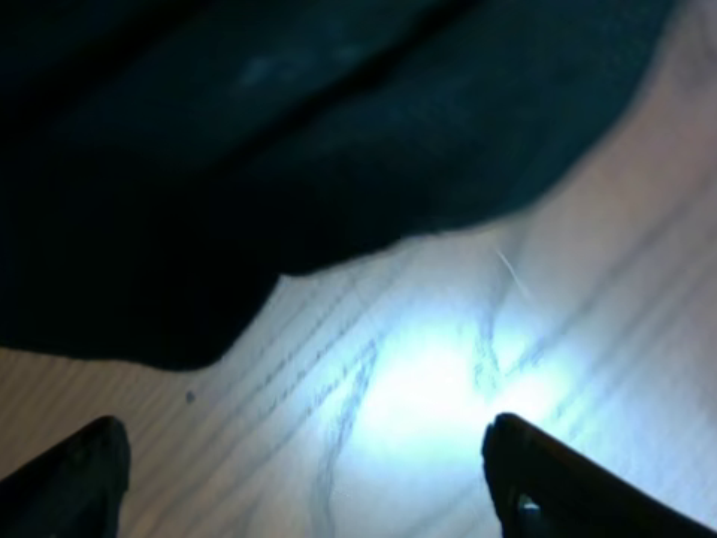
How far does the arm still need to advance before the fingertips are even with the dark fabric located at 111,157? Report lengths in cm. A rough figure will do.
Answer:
about 9 centimeters
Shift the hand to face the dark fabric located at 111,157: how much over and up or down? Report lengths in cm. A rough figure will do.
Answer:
left: 7 centimeters, up: 3 centimeters
